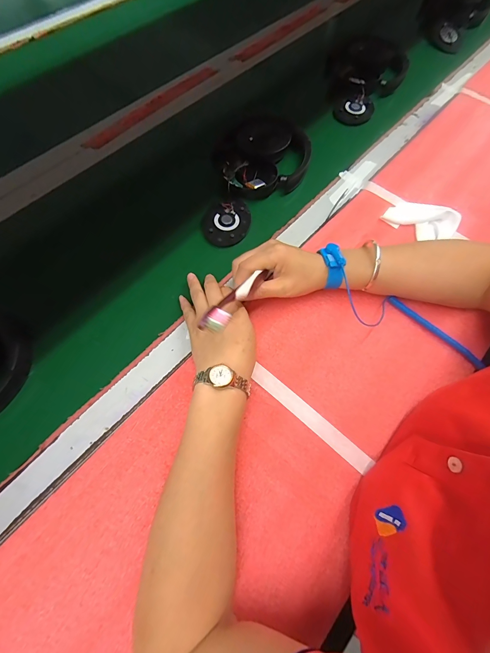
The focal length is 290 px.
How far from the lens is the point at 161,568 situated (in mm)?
224

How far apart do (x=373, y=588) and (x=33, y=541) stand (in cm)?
30.2

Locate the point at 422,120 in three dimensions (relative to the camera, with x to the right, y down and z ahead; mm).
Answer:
(328, -381, 543)

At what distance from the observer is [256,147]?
0.465 meters

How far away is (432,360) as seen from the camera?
363 millimetres

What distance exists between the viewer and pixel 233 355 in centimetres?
30.0

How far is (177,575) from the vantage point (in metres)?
0.220

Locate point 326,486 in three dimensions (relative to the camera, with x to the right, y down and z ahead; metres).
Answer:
(0.084, 0.165, 0.303)

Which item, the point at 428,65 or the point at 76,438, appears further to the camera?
the point at 428,65

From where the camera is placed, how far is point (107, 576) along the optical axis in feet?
0.885

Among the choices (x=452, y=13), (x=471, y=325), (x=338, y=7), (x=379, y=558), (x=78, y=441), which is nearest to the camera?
(x=379, y=558)

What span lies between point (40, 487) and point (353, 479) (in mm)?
326

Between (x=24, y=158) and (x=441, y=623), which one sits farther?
(x=24, y=158)

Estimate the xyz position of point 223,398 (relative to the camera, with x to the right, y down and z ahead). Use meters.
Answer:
(-0.021, 0.069, 0.281)

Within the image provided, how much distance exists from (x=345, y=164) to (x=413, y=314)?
0.341 meters

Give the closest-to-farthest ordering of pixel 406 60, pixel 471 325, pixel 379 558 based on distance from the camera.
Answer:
pixel 379 558
pixel 471 325
pixel 406 60

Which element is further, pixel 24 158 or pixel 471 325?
pixel 24 158

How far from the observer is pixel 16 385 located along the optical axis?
0.325 metres

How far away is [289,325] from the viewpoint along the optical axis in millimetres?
371

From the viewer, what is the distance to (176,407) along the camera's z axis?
32.7 cm

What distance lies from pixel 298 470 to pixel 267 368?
11.3cm

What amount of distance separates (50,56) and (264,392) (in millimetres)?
840

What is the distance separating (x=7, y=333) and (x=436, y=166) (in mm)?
683
